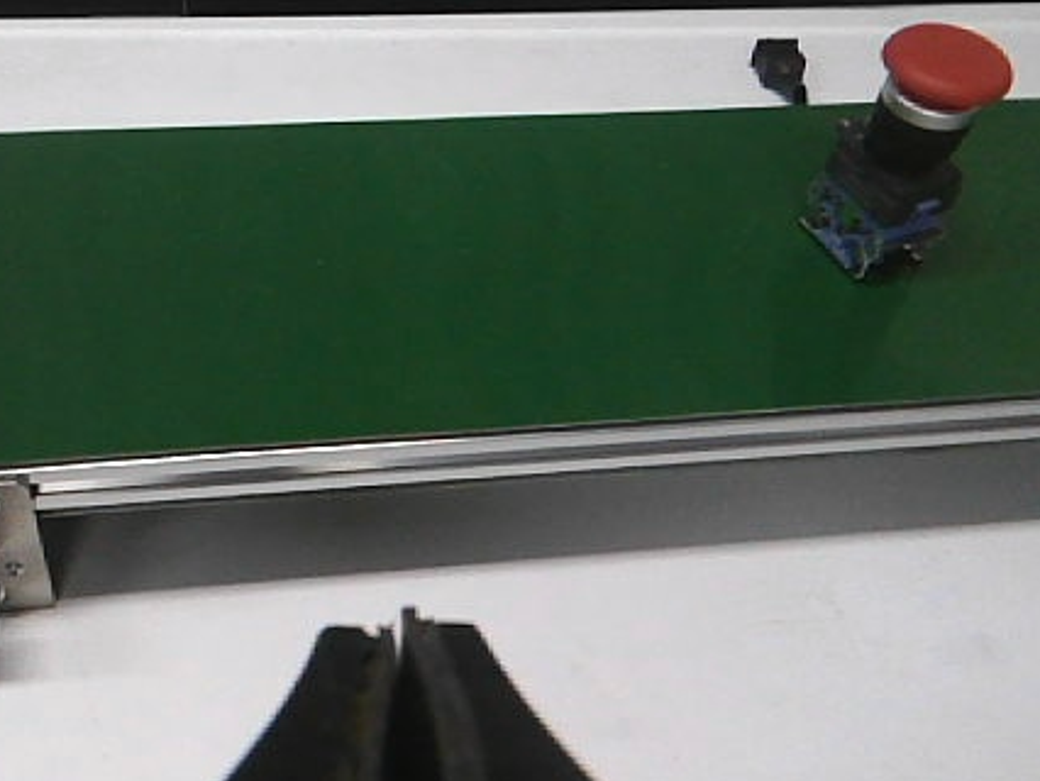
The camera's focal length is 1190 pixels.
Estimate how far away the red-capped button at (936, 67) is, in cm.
33.6
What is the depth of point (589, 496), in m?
0.430
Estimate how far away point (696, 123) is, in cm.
45.2
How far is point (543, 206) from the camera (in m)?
0.418
